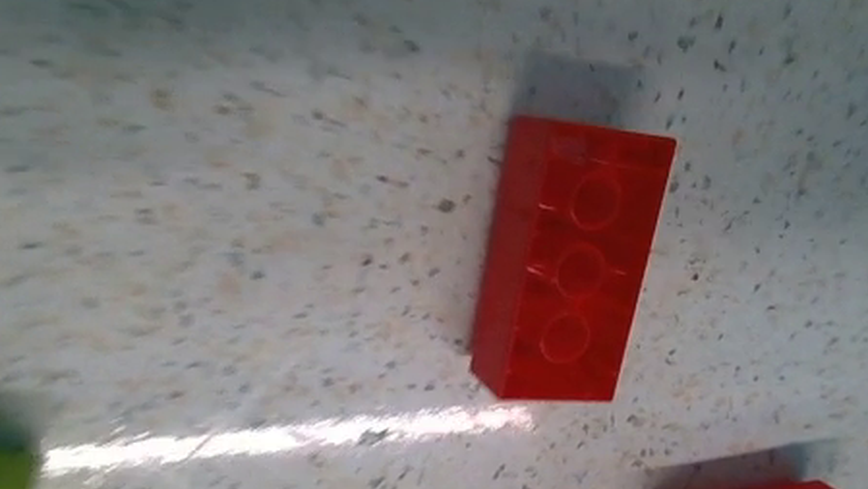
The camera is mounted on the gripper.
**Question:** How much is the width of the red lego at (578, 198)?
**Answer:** 36 mm

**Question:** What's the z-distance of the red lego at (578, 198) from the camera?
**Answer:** 164 mm

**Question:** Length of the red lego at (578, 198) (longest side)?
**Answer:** 63 mm

